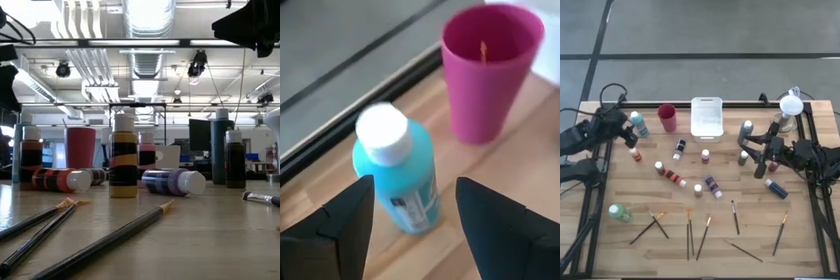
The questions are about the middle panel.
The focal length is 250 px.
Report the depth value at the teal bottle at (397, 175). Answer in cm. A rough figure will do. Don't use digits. Fourteen centimetres.
